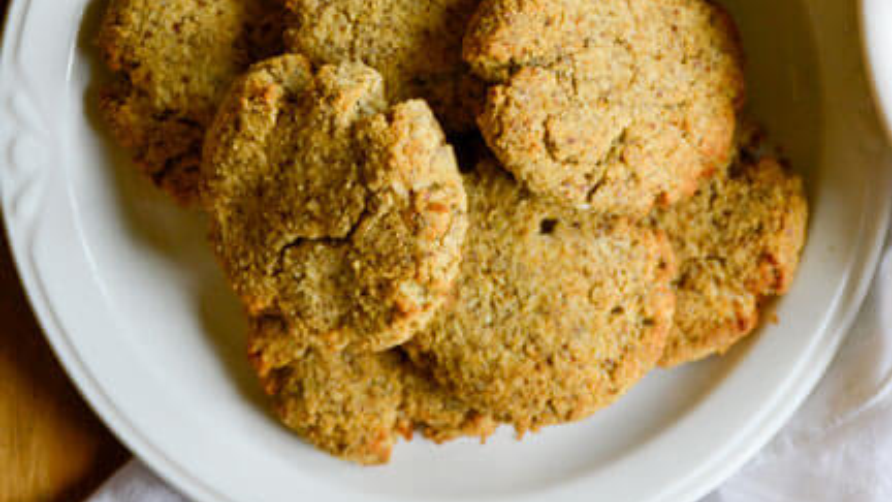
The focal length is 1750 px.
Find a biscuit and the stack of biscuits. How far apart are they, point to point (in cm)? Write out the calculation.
Biscuit: pixel (331, 207), depth: about 41.6 cm
Stack of biscuits: pixel (459, 137), depth: about 44.9 cm
Difference in the image plane: about 3.1 cm
Depth difference = 44.9 - 41.6 = 3.3 cm
Total distance = sqrt(difference in the image plane^2 + depth difference^2) = sqrt(3.1^2 + 3.3^2) = 4.5 cm
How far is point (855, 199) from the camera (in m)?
0.46
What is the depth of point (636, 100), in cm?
43.1
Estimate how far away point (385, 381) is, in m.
0.45
